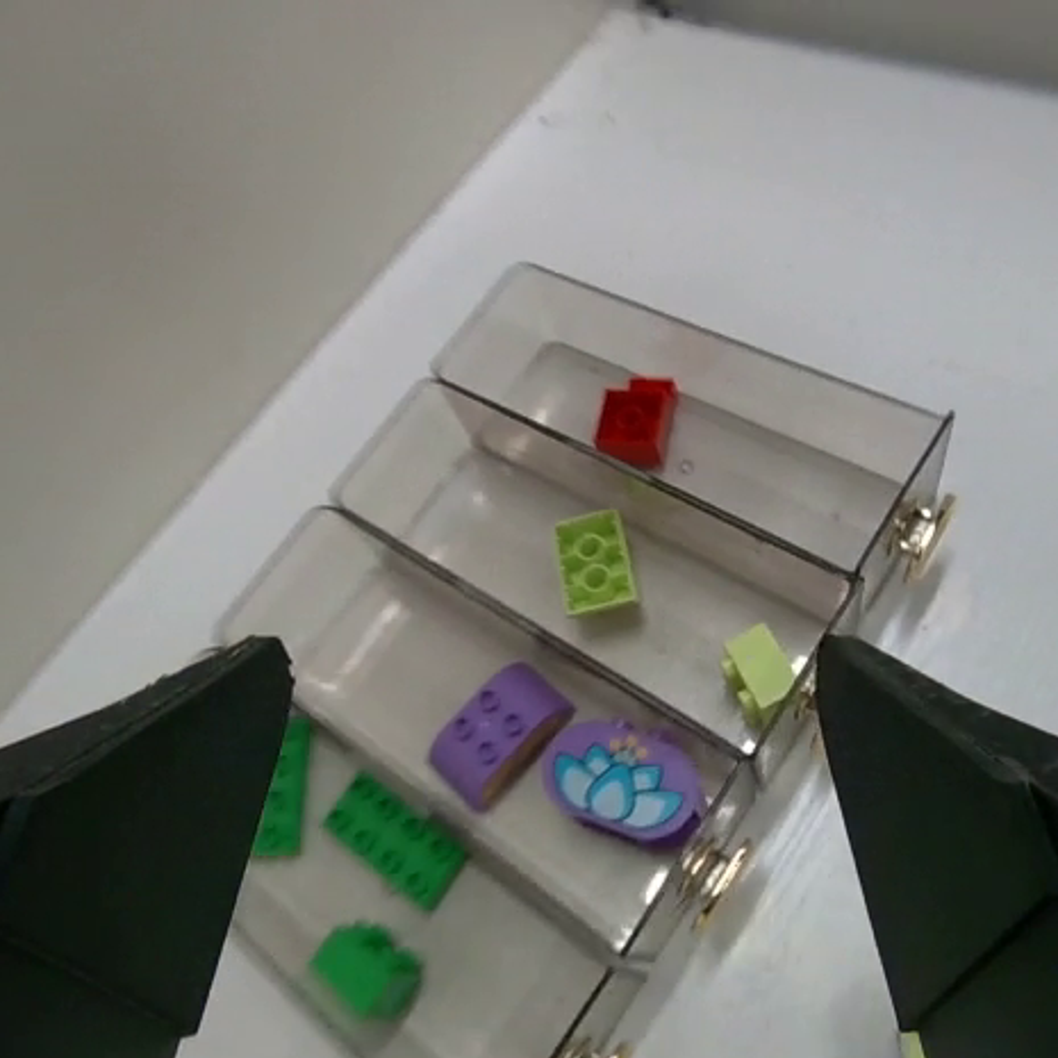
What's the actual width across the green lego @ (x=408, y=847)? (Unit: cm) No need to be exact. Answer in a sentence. Measured across, the green lego @ (x=408, y=847) comes to 3 cm.
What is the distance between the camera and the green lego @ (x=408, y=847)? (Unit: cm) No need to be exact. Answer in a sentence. Measured from the camera, the green lego @ (x=408, y=847) is 38 cm away.
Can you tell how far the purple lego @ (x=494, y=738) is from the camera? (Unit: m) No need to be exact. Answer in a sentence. Along the camera's viewing axis, the purple lego @ (x=494, y=738) is 0.38 m out.
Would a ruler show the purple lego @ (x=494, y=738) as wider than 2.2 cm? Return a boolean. True
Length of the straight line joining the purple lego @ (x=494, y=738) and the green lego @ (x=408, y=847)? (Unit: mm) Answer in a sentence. From the purple lego @ (x=494, y=738) to the green lego @ (x=408, y=847) it is 59 mm.
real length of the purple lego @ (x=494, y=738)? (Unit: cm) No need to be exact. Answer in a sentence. Lengthwise, the purple lego @ (x=494, y=738) comes in at around 6 cm.
